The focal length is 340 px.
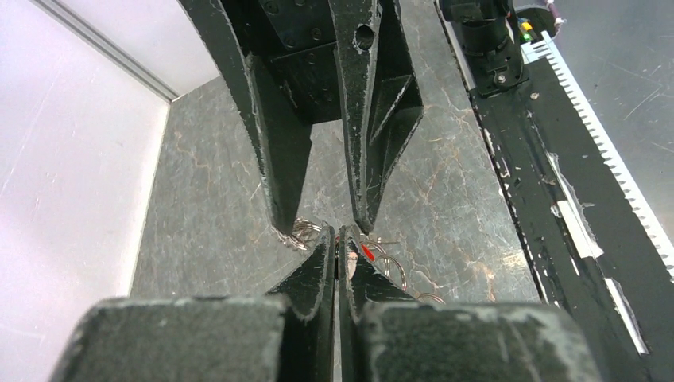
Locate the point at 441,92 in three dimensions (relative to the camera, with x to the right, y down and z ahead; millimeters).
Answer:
(158, -158, 547)

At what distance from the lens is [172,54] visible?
2.810 ft

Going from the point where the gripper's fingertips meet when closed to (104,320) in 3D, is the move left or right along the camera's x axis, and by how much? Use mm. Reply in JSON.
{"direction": "left", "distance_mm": 21}

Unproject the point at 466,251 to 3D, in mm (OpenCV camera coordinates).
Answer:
(155, 75, 429)

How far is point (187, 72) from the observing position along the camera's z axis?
906 mm

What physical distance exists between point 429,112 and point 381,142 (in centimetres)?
40.9

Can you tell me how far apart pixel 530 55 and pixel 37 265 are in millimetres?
865

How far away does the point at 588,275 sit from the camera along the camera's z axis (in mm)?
363

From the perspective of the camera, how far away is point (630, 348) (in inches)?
12.72

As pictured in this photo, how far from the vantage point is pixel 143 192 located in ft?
2.607

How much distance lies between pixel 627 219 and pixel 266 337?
0.458 meters

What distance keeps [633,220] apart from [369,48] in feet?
1.266

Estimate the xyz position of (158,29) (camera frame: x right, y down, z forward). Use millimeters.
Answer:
(-431, -380, 799)

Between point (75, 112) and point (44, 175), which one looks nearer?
point (44, 175)

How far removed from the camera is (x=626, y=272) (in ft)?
1.138

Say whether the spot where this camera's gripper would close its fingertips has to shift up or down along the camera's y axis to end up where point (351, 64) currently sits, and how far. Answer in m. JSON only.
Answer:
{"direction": "up", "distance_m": 0.070}

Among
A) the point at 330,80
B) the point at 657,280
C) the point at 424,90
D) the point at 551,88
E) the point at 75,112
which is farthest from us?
the point at 75,112

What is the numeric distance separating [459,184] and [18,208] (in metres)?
0.720

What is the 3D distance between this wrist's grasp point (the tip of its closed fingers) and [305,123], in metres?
0.081

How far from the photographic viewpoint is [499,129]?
476 mm

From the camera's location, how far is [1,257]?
54.2 cm

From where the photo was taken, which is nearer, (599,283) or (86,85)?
(599,283)

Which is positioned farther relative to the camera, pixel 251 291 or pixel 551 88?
pixel 251 291

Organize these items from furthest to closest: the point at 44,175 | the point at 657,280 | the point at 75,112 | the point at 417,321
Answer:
the point at 75,112 → the point at 44,175 → the point at 657,280 → the point at 417,321

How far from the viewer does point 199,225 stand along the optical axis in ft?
2.194

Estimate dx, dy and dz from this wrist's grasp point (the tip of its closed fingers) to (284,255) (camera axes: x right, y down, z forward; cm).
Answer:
(-9.1, 8.2, 40.0)

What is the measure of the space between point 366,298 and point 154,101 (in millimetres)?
1017
